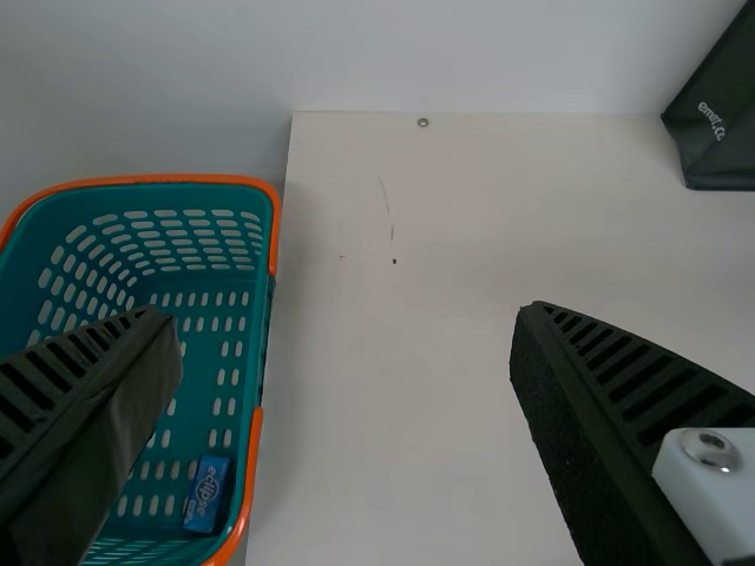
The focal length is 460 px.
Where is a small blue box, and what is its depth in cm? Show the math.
Location: (207, 497)
Edge pixels: (190, 490), (221, 498)
Size in the image = sqrt((221 - 190)**2 + (498 - 490)**2) = 32 px
Actual size ~ 3.7 cm
Depth = focal length * actual size / size in the image = 460 * 3.7 / 32 = 53.2 cm
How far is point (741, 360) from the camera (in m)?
0.45
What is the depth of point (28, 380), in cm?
8.1
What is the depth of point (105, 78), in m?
0.56
